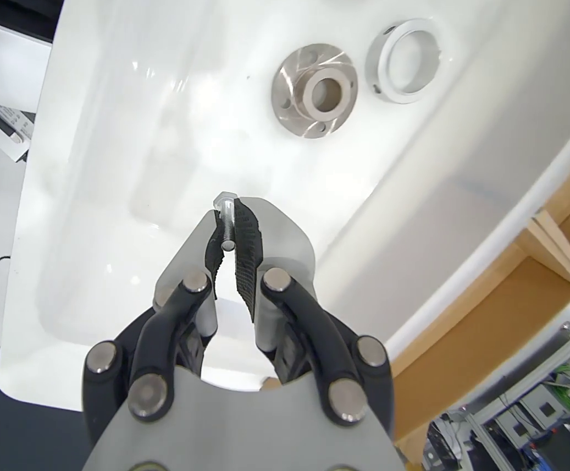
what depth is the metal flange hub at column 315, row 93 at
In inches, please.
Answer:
6.2 inches
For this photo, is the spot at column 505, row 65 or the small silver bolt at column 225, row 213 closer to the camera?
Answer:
the small silver bolt at column 225, row 213
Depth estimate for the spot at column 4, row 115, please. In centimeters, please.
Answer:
51.3 centimeters
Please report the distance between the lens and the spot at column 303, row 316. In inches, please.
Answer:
3.2 inches
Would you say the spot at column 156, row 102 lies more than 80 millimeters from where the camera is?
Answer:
yes
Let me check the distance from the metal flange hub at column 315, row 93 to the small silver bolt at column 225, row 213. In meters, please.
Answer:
0.096 meters
